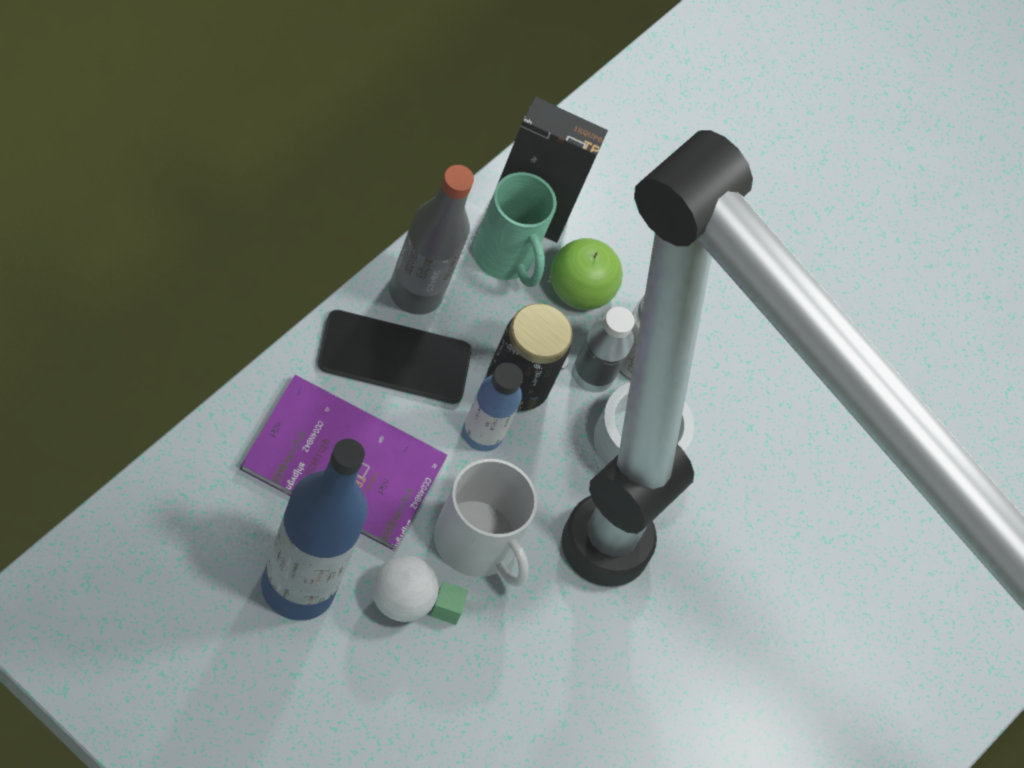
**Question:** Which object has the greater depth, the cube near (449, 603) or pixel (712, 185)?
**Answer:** the cube near (449, 603)

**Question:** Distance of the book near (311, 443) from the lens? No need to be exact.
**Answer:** 332 centimeters

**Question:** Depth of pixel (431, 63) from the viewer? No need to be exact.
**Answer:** 470 centimeters

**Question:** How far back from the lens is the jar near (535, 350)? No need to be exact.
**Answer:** 331 centimeters

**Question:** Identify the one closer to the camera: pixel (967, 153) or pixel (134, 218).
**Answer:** pixel (967, 153)

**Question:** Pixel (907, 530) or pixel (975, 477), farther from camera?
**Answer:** pixel (907, 530)

